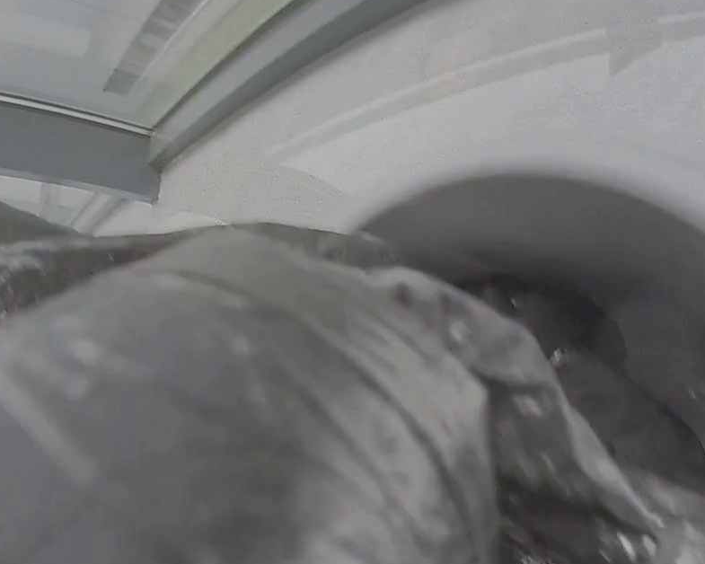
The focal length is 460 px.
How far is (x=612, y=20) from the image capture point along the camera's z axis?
352 millimetres

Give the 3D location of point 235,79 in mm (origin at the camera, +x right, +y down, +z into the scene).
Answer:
(-191, -340, 775)

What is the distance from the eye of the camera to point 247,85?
757mm

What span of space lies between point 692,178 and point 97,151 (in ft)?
3.697

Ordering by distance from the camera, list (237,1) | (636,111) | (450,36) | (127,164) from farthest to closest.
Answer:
(127,164) > (237,1) > (450,36) > (636,111)

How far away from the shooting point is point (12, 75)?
0.828 meters

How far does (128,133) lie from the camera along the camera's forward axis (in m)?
1.078

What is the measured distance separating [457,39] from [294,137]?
0.283 m

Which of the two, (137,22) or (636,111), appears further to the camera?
(137,22)

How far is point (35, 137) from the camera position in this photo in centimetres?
94.2

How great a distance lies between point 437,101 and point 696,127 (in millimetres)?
256

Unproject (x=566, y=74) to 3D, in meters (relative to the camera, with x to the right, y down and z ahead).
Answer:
(0.175, -0.184, 0.378)

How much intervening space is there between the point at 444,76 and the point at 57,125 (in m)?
0.900

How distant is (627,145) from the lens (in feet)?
1.069

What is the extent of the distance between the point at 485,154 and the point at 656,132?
0.151 m

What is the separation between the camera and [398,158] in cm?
51.0

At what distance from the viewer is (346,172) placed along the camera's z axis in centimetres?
57.7

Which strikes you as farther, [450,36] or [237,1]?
[237,1]

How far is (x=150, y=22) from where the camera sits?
71.7 cm

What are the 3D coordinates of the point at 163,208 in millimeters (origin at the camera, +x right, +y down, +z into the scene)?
(-443, -186, 1099)

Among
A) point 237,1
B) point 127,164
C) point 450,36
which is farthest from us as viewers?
point 127,164

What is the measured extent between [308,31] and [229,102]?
0.801 ft

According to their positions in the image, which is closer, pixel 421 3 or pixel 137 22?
pixel 421 3
